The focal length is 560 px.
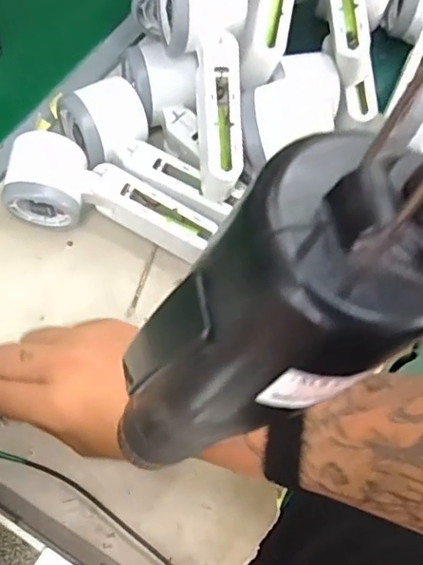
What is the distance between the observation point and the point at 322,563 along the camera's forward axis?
42.8cm

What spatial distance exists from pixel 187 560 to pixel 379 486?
0.494 ft

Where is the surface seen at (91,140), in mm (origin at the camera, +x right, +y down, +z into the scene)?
(-91, -104, 430)

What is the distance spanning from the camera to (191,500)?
0.38m

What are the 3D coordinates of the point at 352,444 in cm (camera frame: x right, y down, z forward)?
(7.1, 8.4, 28.6)

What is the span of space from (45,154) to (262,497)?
29.4 centimetres

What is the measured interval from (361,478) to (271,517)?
115mm

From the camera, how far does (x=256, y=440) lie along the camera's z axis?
0.30m

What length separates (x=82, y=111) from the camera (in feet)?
1.40

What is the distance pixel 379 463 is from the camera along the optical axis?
281mm

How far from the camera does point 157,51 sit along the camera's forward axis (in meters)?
0.45

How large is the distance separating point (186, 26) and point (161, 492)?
326mm

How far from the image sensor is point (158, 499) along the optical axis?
37.2 centimetres

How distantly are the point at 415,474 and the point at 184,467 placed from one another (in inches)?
6.53

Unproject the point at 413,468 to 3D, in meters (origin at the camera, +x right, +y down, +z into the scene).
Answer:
(0.098, 0.091, 0.274)

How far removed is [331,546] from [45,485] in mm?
232

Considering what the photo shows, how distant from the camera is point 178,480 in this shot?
1.246ft

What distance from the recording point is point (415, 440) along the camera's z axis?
0.28 meters

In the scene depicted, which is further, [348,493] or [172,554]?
[172,554]
